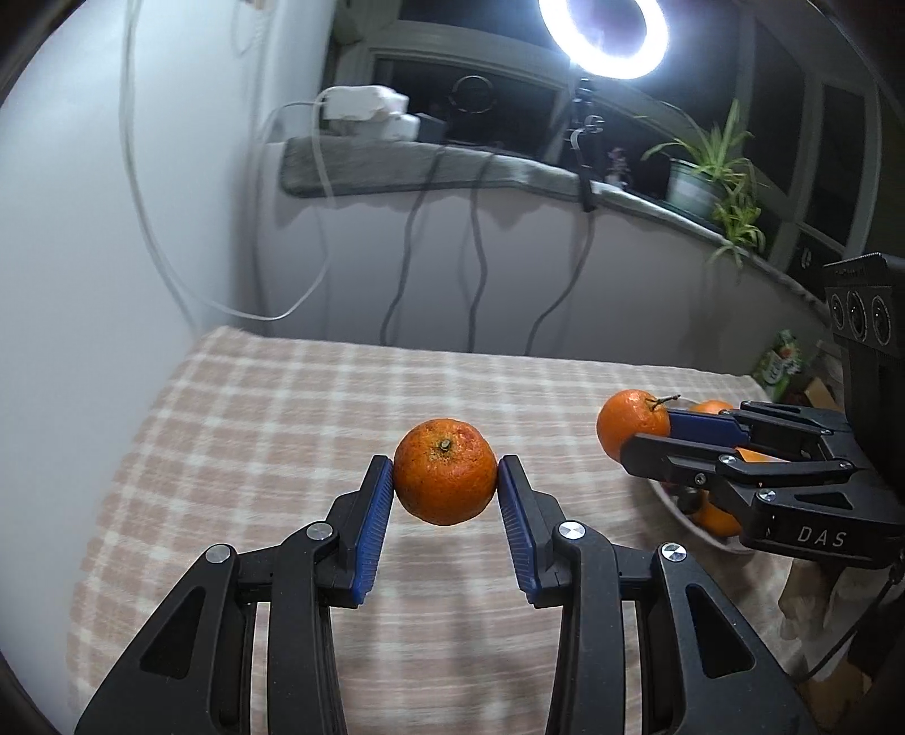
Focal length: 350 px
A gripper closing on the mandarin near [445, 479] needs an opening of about 0.035 m.
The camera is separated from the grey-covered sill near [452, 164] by 0.386 m.
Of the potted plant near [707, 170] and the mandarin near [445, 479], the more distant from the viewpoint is the potted plant.
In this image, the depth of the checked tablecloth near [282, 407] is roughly 0.257 m.
